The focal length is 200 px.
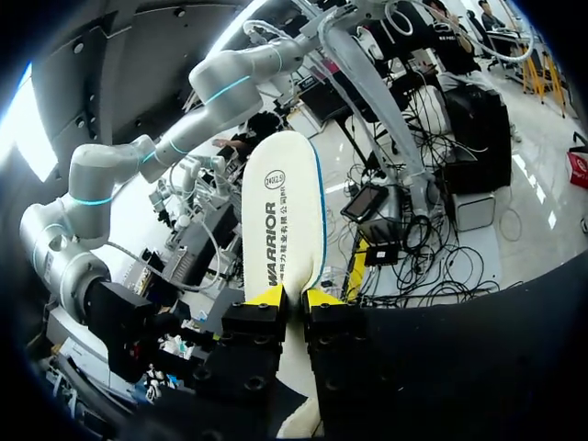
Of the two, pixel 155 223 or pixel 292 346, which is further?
pixel 155 223

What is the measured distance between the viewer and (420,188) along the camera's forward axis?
0.87 metres

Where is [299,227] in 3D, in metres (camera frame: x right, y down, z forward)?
(0.002, 0.007, 0.113)

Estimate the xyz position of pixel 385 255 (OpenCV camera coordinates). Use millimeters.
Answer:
(506, 226, 1003)

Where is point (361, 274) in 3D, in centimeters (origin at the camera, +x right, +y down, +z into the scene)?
(39.9, 35.5, 110.1)

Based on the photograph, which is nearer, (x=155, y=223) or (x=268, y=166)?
(x=268, y=166)

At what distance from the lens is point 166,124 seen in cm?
362.3

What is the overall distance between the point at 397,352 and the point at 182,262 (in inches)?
47.48

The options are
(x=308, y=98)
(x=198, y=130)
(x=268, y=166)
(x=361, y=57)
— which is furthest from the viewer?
(x=308, y=98)

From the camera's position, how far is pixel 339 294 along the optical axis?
3.769 ft

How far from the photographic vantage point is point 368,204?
1.00m

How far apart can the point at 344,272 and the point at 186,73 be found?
4.93 metres

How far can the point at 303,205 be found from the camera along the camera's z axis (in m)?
0.11

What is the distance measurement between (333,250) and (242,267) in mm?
1023

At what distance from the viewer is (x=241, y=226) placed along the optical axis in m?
1.47

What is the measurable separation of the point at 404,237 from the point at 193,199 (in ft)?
4.85

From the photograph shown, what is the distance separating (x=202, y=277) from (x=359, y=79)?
4.430 feet

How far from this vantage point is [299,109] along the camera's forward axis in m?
3.44

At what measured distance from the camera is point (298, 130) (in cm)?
376.0

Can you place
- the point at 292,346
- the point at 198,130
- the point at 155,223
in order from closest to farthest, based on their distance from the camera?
the point at 292,346
the point at 198,130
the point at 155,223

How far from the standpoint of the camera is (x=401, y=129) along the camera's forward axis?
67.1cm

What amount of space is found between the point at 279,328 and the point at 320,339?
0.065ft

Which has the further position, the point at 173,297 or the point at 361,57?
the point at 173,297
